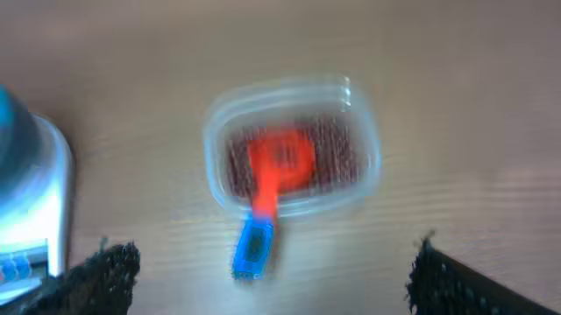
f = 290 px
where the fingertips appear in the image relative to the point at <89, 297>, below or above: Above.
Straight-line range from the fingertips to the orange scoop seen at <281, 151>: 0.207 metres.
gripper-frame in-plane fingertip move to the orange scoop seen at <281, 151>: Right 0.002 metres and down 0.048 metres.
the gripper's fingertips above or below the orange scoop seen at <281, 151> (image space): Below.
